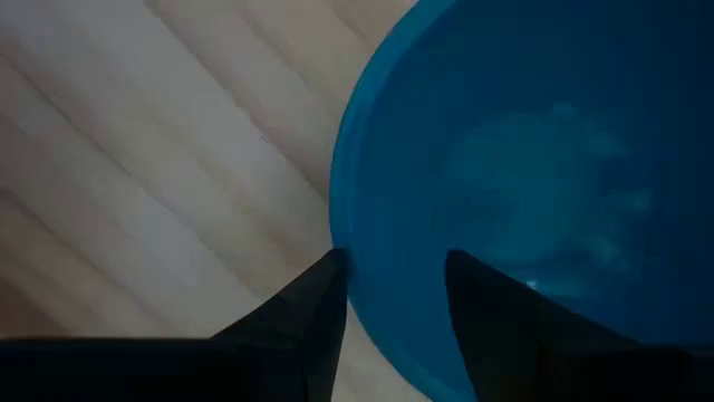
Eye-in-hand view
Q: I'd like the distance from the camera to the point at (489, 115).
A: About 14.2 cm.
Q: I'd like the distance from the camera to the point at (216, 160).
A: About 15.9 cm.
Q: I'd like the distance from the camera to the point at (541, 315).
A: About 6.6 cm.
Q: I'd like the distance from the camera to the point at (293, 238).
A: About 16.6 cm.
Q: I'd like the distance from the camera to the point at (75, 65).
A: About 14.9 cm.
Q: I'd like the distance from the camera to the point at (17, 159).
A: About 14.7 cm.
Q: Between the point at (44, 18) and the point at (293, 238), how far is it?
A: About 13.6 cm.
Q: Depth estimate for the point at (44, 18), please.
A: About 14.7 cm.
